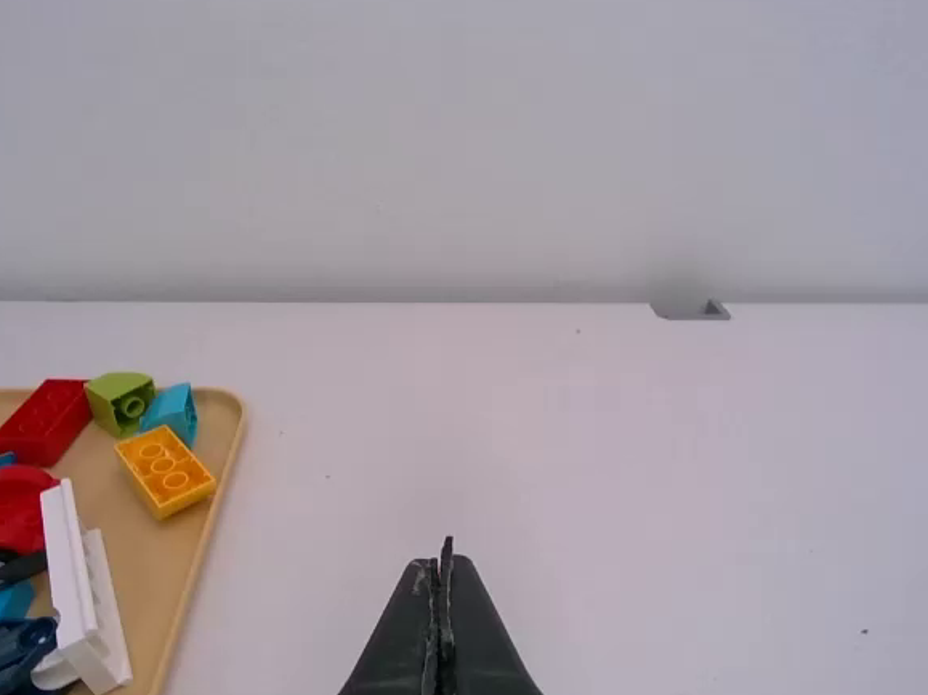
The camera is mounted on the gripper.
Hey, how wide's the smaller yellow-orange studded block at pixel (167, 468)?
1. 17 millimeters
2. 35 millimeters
2. 35 millimeters
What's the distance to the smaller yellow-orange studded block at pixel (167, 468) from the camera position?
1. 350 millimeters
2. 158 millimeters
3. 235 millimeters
1. 350 millimeters
